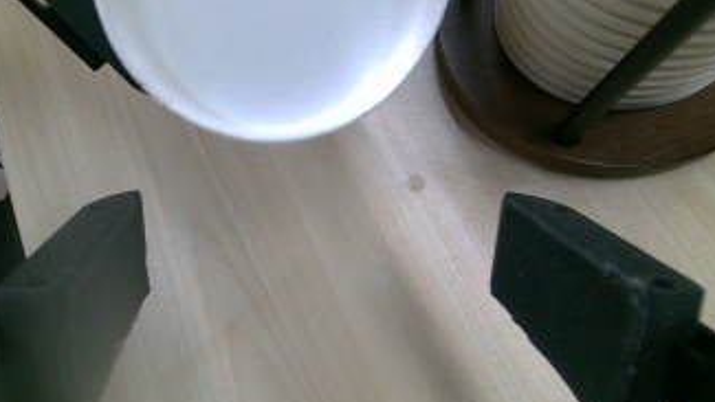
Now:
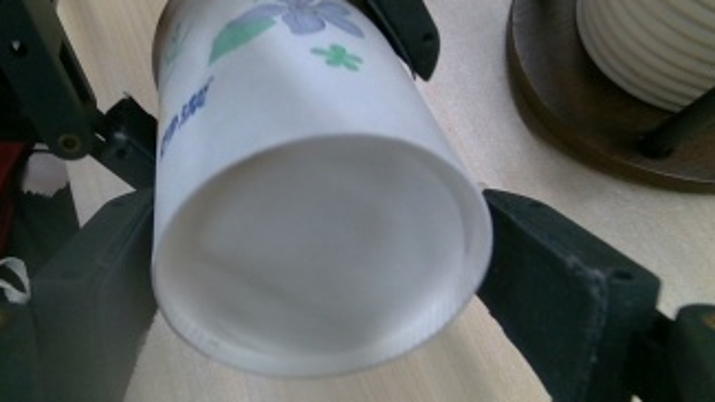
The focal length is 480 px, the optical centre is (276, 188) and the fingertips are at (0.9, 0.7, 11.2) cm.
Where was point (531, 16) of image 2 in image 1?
[455, 20]
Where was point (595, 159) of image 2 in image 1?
[515, 149]
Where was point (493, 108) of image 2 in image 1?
[425, 106]
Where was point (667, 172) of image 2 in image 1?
[576, 158]
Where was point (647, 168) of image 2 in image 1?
[559, 155]
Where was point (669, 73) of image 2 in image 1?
[573, 66]
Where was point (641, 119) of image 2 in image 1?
[552, 112]
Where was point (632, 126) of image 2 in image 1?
[544, 118]
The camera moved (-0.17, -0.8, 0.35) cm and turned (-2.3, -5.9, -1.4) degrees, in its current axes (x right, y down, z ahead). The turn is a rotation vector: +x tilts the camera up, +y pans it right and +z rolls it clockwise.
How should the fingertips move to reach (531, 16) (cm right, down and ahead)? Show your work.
In image 1: (455, 20)
Lens distortion: small
Corrected for the turn = (455, 20) rotated by (2.3, 5.9, 1.4) degrees = (522, -5)
Disparity in y = -5 - 16 = -21 px
Pixels from centre = -5 - 188 = -193 px
Depth = (focal length × move down - pixels from centre × move ahead) / disparity = (480 × (-0.8) - (-193) × 0.35) / (-21) = (-384 - (-67.55)) / (-21) = -316.45 / (-21) = 15.1 cm
Right of the camera = (x - centre x) × depth / focal length = (531 - 276) × 15.1 / 480 = 8.0 cm
Down from the camera = (y - centre y) × depth / focal length = (16 - 188) × 15.1 / 480 = -5.4 cm
From the fingertips = (right, down, depth) - fingertips = (8.0, -5.4, 15.1) - (0.9, 0.7, 11.2) = (7.1, -6.1, 3.9) cm
Between the fingers? no
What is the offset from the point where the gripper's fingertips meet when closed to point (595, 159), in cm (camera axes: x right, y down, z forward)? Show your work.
In image 1: (515, 149)
Lens distortion: small
Corrected for the turn = (515, 149) rotated by (2.3, 5.9, 1.4) degrees = (583, 133)
Disparity in y = 133 - 159 = -26 px
Pixels from centre = 133 - 188 = -55 px
Depth = (focal length × move down - pixels from centre × move ahead) / disparity = (480 × (-0.8) - (-55) × 0.35) / (-26) = (-384 - (-19.25)) / (-26) = -364.75 / (-26) = 14.0 cm
Right of the camera = (x - centre x) × depth / focal length = (595 - 276) × 14.0 / 480 = 9.3 cm
Down from the camera = (y - centre y) × depth / focal length = (159 - 188) × 14.0 / 480 = -0.8 cm
From the fingertips = (right, down, depth) - fingertips = (9.3, -0.8, 14.0) - (0.9, 0.7, 11.2) = (8.4, -1.5, 2.8) cm
Between the fingers? no
